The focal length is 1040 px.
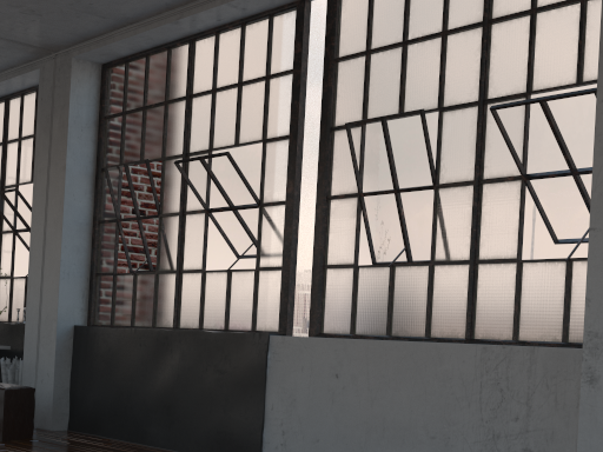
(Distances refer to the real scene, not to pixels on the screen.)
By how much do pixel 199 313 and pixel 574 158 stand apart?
3.26m

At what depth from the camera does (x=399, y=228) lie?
652 cm

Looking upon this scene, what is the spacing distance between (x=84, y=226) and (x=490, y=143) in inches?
164

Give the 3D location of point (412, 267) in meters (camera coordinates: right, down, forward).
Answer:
(0.66, 0.25, 6.29)

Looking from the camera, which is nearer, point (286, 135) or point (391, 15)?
point (391, 15)

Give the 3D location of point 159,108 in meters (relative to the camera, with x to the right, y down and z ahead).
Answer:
(-1.14, -0.93, 8.47)

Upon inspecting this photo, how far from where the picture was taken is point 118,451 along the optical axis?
7.28 meters

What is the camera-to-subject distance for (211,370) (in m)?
7.34

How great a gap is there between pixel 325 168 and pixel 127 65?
273cm

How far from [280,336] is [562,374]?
2142 mm

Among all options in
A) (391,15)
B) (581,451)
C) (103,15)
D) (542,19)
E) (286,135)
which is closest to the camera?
(581,451)

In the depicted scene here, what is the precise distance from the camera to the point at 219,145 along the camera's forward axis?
7.83 m

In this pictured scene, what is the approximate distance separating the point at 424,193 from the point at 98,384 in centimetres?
350

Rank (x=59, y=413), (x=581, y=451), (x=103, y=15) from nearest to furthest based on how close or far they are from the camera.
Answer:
(x=581, y=451) < (x=103, y=15) < (x=59, y=413)

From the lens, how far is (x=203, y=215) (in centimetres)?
788

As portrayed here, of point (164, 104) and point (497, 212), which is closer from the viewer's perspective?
point (497, 212)

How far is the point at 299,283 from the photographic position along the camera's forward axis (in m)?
41.0

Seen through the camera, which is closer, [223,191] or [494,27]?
[494,27]

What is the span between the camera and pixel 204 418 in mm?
7333

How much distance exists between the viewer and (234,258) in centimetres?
4146

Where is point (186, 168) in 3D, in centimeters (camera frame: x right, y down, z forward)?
(-84, -41, 764)

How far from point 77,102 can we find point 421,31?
142 inches

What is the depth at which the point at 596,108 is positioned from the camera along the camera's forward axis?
515cm
